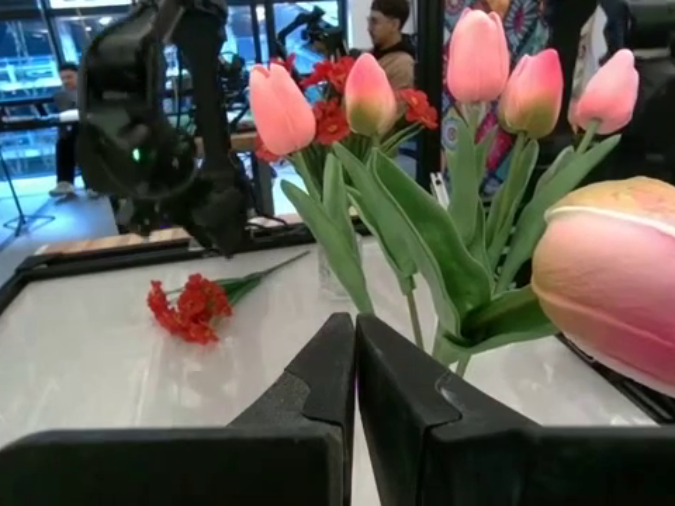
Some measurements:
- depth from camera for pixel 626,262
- 7.3cm
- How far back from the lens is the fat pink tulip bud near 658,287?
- 7.1cm
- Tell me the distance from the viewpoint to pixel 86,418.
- 44.3cm
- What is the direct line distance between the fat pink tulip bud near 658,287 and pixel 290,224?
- 82.5cm
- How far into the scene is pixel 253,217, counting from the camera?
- 90.5cm
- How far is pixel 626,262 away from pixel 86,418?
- 50.4cm
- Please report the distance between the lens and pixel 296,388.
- 6.8cm
